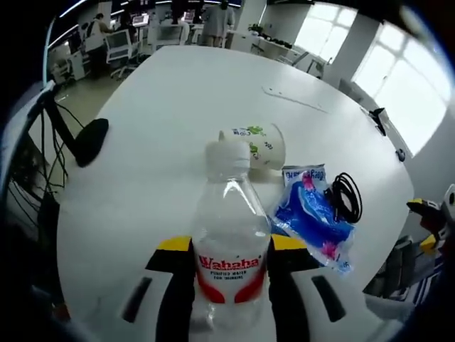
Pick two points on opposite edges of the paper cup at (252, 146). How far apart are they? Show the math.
Physical size: about 5.9 cm
Opposite edges: (252, 125), (252, 168)
Apparent size = 168 - 125 = 43 px
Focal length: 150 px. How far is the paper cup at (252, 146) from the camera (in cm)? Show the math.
Depth = focal length * physical size / apparent size = 150 * 5.9 / 43 = 20.6 cm
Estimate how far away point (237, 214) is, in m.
0.094
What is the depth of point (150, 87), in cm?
31.0
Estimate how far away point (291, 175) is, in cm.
22.5
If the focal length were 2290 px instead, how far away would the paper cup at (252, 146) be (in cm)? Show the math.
Depth = focal length * physical size / apparent size = 2290 * 5.9 / 43 = 314.2 cm
